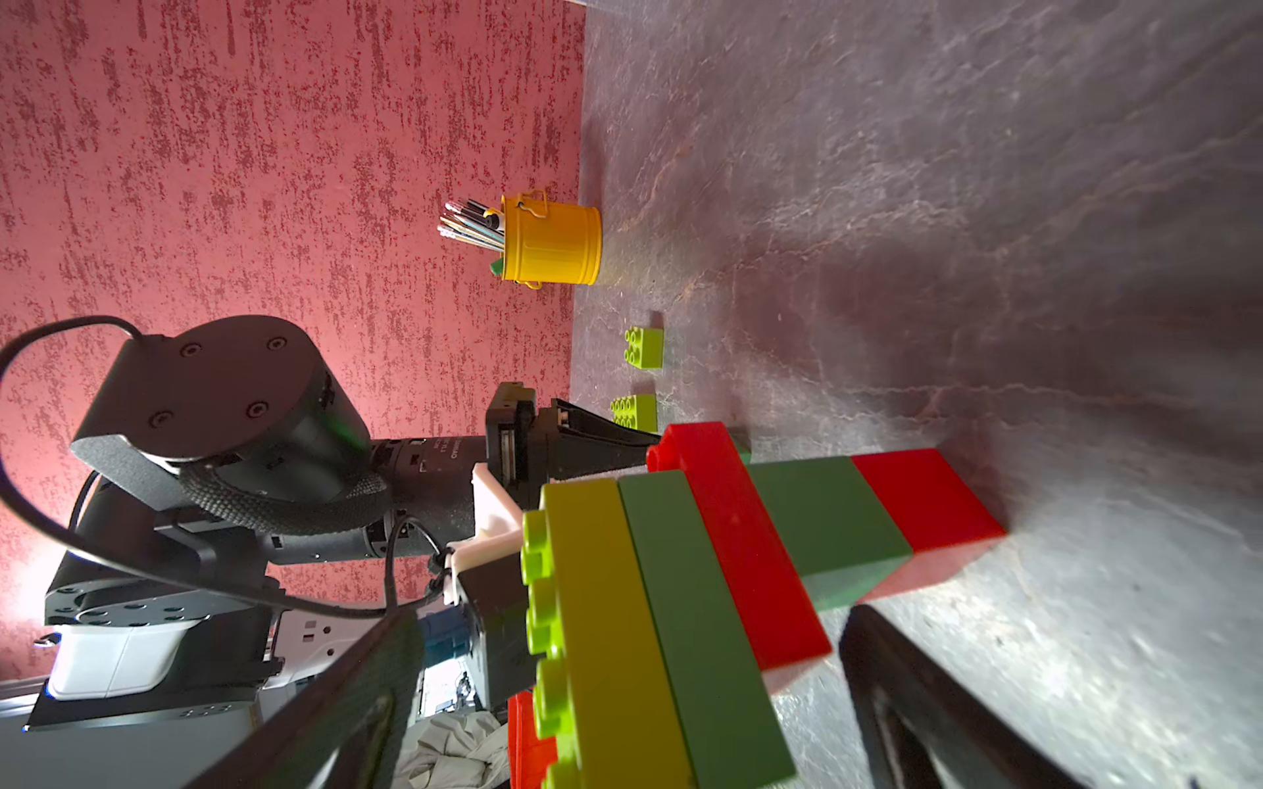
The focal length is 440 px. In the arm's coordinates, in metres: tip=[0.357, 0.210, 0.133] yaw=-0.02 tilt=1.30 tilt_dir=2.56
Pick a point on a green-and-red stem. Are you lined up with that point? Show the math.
Green-and-red stem: at (827, 521)
Where the gripper would land, going straight down: (1013, 581)
Error right in the picture ≈ -0.009 m
Error up in the picture ≈ 0.018 m
Picture right, in the arm's axes = (cos(yaw), sin(yaw)) = (cos(-0.02), sin(-0.02)) = (1.000, -0.020)
Picture up, in the arm's axes = (-sin(yaw), cos(yaw)) = (0.020, 1.000)
Move = error right · picture right + error up · picture up = -0.009 · (1.000, -0.020) + 0.018 · (0.020, 1.000) = (-0.009, 0.018) m
Target = tip + move = (0.357, 0.210) + (-0.009, 0.018) = (0.348, 0.228) m
Length of the move = √((-0.009)² + 0.018²) = 0.02012 m
Lined up (within 0.02 m)? 0.02012 ≥ 0.02, so no
